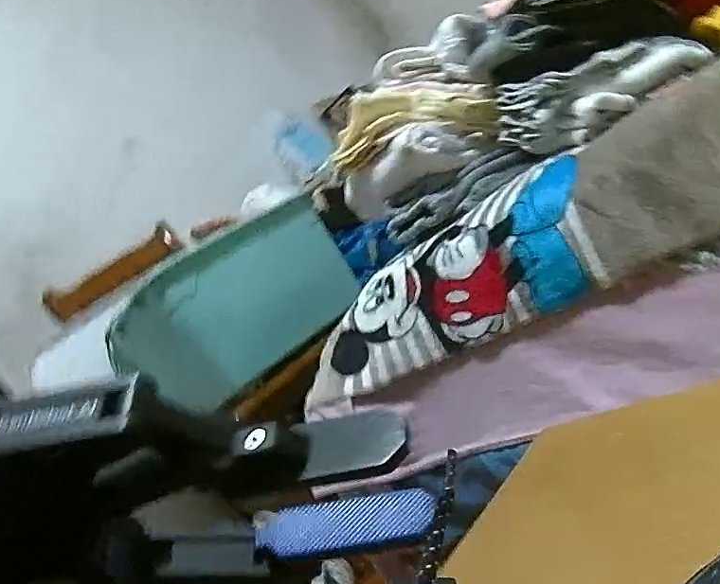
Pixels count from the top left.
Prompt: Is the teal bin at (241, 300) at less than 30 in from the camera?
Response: no

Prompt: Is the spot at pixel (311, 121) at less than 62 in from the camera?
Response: no

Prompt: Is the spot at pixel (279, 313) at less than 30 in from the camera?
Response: no

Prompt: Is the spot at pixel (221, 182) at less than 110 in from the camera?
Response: yes

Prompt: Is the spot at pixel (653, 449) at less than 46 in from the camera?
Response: yes

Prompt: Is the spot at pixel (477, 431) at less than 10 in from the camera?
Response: no

